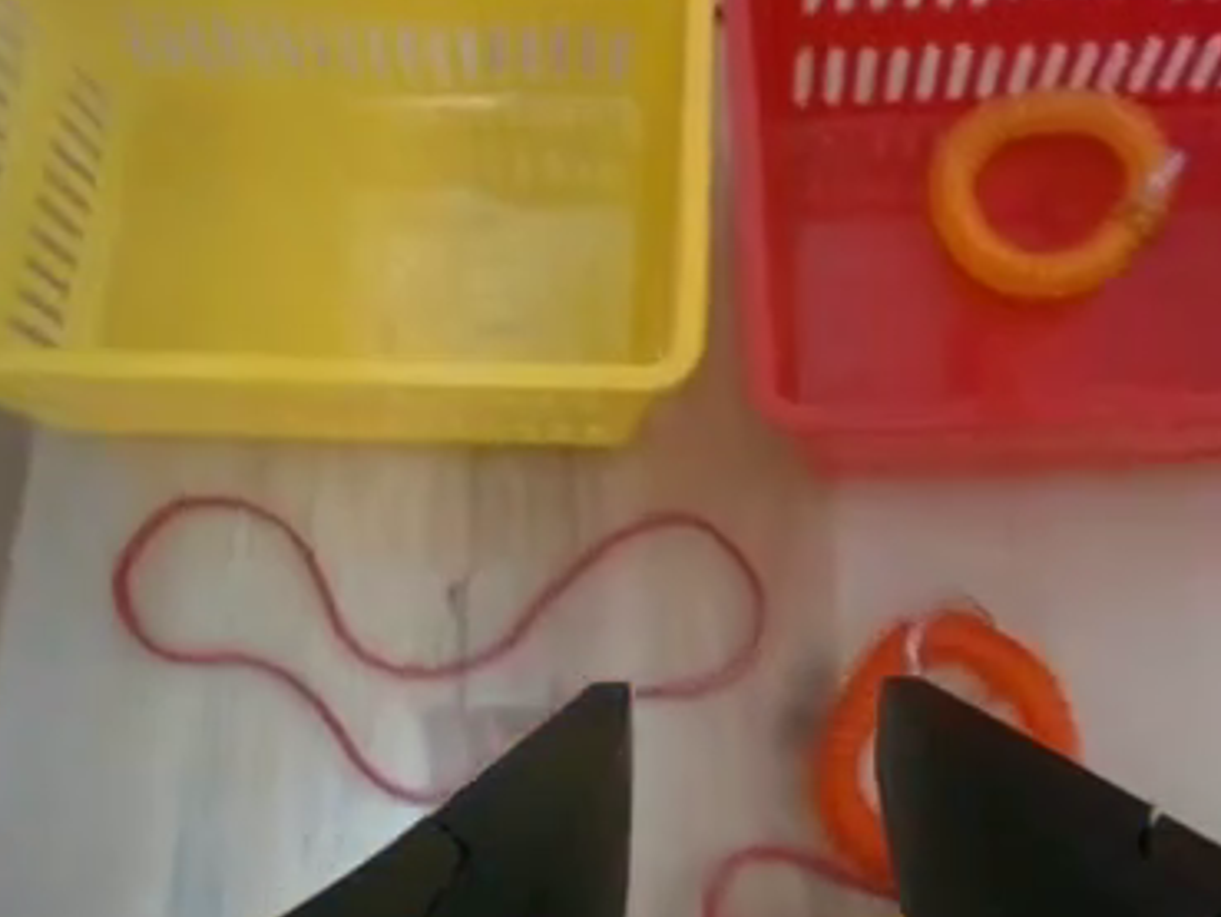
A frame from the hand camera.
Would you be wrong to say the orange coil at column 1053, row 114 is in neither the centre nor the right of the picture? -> Yes.
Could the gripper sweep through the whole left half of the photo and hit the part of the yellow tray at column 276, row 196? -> Yes.
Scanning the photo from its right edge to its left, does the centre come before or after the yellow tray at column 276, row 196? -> Before.
